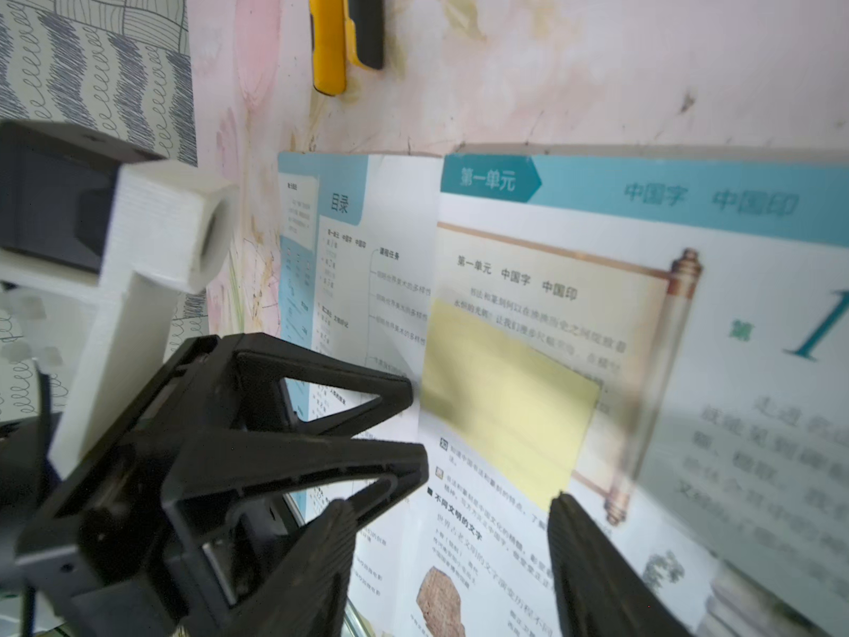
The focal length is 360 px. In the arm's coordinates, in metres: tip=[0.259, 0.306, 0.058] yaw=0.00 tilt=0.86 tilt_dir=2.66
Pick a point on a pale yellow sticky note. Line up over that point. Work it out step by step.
Pale yellow sticky note: pixel (517, 403)
Where the gripper would land: (543, 454)
Gap right in the image ~ -0.011 m
Gap up in the image ~ 0.015 m
Image right, in the arm's axes = (cos(yaw), sin(yaw)) = (cos(0.00), sin(0.00)) = (1.000, 0.000)
Image up, in the arm's axes = (-sin(yaw), cos(yaw)) = (0.000, 1.000)
Move = gap right * image right + gap up * image up = -0.011 * (1.000, 0.000) + 0.015 * (0.000, 1.000) = (-0.011, 0.015) m
Goal = tip + move = (0.259, 0.306) + (-0.011, 0.015) = (0.248, 0.321) m
Length of the move = sqrt((-0.011)**2 + 0.015**2) = 0.019 m
Already lined up (within 0.02 m)? 0.019 < 0.02, so yes
